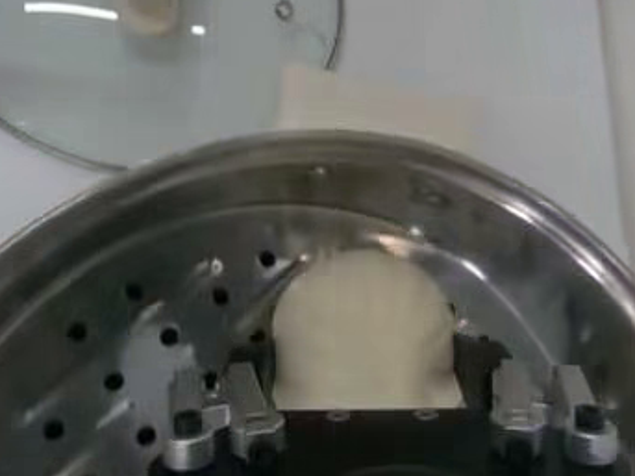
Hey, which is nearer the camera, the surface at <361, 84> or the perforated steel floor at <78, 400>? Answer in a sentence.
The closer one is the perforated steel floor at <78, 400>.
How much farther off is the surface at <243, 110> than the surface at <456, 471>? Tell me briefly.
Around 278 millimeters, I think.
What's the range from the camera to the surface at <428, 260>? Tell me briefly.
Roughly 266 millimeters from the viewpoint.
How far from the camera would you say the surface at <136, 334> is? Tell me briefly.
236 millimeters, roughly.
